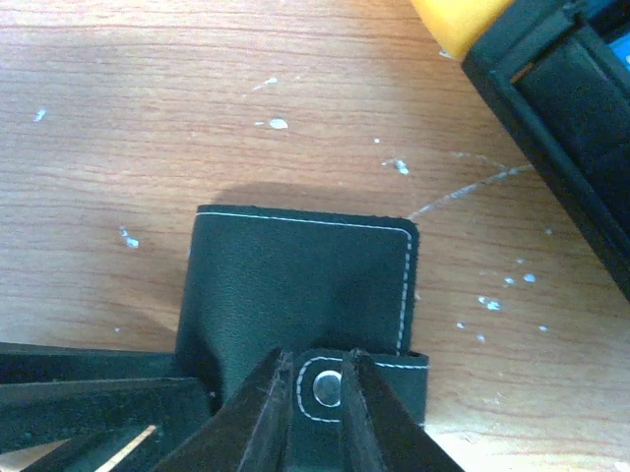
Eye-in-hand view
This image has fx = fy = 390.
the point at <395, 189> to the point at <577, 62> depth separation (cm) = 4.6
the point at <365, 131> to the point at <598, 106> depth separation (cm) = 5.0
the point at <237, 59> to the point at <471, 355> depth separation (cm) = 2.4
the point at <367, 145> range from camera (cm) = 14.2
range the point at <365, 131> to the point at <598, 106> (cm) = 7.1
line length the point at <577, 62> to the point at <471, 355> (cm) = 9.1
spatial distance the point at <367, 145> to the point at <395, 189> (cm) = 1.9
